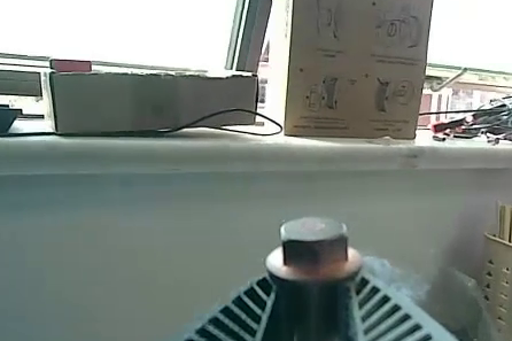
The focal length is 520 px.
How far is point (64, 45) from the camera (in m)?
0.775
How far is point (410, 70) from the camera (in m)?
0.659
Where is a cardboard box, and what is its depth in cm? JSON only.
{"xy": [348, 32], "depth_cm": 60.8}
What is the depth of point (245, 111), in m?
0.527
